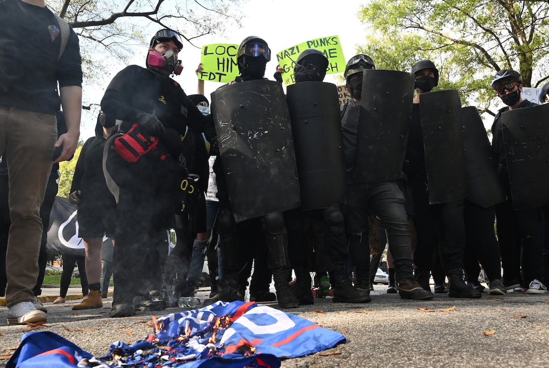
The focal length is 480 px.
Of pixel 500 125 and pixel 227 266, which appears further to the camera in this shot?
pixel 500 125

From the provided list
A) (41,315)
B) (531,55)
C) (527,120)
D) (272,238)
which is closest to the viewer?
(41,315)

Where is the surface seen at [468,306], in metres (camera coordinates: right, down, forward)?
(1.32, 0.83, 3.24)

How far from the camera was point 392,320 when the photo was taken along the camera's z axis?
2552 millimetres

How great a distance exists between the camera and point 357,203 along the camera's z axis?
4109 millimetres

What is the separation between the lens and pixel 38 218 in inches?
120

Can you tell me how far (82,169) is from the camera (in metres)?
4.82

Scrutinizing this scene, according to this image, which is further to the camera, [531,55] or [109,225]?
[531,55]

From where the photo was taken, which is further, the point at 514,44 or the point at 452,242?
the point at 514,44

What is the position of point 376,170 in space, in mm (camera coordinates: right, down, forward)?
(843, -111, 3971)

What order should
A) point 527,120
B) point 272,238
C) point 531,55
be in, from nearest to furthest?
point 272,238 → point 527,120 → point 531,55

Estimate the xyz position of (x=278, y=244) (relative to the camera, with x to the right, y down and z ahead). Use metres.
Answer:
(0.03, 0.47, 3.66)

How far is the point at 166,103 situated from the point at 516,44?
528 inches

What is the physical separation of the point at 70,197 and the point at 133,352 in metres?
3.30

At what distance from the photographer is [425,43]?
16938 mm

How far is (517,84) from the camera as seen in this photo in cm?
495

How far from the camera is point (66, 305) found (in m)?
5.77

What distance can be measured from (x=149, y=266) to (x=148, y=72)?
4.90ft

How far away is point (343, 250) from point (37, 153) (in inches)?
93.2

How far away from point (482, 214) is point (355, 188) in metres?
1.30

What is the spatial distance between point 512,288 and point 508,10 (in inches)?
456

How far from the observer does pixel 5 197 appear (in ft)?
12.2

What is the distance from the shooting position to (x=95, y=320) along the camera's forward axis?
3.04m
